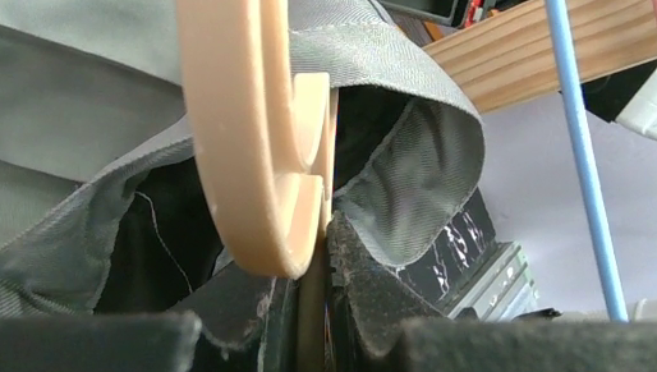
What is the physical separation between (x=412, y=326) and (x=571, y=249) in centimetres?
86.0

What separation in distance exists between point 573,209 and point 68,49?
0.722 meters

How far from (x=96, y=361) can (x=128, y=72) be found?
26.8 cm

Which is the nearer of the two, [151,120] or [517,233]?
[151,120]

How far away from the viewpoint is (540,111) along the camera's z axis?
772 mm

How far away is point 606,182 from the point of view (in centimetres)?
75.4

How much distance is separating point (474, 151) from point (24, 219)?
11.27 inches

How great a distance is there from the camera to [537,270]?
33.83 inches

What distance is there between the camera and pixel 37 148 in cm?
29.4

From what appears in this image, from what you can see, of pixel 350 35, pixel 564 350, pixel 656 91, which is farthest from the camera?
pixel 656 91

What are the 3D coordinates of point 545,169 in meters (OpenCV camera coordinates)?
(0.311, -0.024, 0.796)

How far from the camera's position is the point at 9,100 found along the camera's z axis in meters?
0.276

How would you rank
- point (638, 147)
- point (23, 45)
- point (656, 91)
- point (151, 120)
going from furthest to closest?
point (638, 147), point (656, 91), point (151, 120), point (23, 45)

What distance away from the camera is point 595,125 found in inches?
28.99

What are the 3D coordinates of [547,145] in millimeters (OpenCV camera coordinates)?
(310, -58, 782)

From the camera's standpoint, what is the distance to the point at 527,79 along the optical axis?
0.904ft

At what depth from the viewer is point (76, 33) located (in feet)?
0.834

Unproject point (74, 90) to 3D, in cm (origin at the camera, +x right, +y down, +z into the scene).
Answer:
(-13.1, -5.0, 28.0)

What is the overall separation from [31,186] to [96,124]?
0.092 m

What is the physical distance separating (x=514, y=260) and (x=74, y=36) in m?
0.741

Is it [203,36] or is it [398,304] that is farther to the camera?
[398,304]

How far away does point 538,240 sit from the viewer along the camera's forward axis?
841mm

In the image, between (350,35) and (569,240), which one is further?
(569,240)
